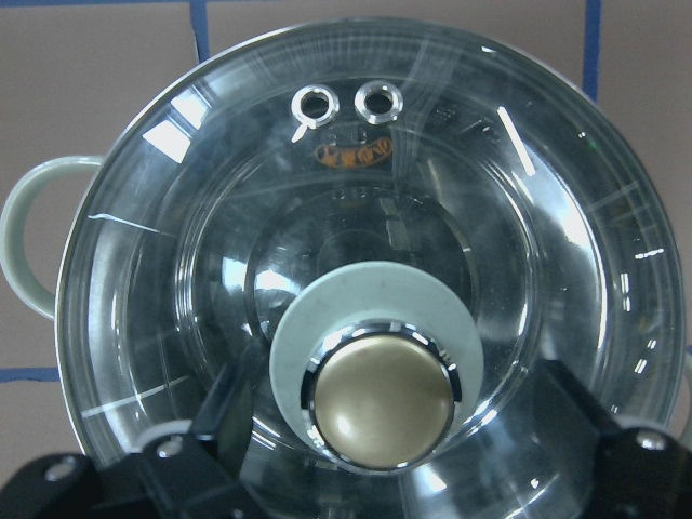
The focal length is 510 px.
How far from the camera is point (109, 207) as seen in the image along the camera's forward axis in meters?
0.185

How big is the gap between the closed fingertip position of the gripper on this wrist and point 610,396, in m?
0.100

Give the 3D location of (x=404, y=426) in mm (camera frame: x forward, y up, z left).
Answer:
(134, -45, -13)

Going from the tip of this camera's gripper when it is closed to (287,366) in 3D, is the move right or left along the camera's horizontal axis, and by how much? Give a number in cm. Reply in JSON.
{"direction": "left", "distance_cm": 3.1}

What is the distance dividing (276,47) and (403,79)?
0.047 meters

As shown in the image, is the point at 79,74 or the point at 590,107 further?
the point at 79,74

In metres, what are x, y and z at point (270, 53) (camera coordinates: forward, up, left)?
(0.179, 0.072, 0.030)

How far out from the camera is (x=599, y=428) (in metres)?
0.109

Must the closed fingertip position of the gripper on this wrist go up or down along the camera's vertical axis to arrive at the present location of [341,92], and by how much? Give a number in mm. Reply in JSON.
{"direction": "up", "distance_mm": 100}

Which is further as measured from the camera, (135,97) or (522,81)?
(135,97)

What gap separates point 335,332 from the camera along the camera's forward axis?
0.135m

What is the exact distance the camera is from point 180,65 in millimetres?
311

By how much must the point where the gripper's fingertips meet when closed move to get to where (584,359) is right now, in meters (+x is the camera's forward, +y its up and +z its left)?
(0.044, -0.002, -0.081)

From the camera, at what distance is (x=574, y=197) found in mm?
190

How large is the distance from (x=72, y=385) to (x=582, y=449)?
0.173 metres

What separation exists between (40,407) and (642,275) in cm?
36.6

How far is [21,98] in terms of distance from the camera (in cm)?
31.2

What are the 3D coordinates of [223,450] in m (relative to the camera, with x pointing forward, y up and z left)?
(0.114, -0.044, 0.030)

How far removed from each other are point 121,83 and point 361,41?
199 millimetres

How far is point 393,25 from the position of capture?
0.177 metres

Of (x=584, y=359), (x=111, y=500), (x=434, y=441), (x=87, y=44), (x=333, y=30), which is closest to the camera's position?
(x=111, y=500)

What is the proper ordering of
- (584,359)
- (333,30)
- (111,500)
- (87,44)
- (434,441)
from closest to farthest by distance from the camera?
(111,500)
(434,441)
(333,30)
(584,359)
(87,44)

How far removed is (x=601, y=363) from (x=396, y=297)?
0.109 m

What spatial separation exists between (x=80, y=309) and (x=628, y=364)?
0.210 meters

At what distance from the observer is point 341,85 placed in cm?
18.7

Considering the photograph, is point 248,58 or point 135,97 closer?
point 248,58

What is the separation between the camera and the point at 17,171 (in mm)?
318
